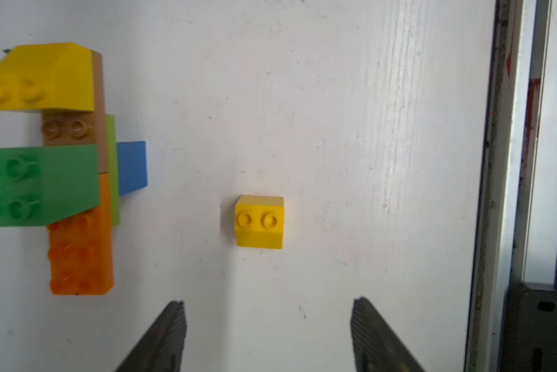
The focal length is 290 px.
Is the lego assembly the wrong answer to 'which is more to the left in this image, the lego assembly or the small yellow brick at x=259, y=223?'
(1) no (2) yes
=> 1
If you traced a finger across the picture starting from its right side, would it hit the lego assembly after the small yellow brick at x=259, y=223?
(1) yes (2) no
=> 1
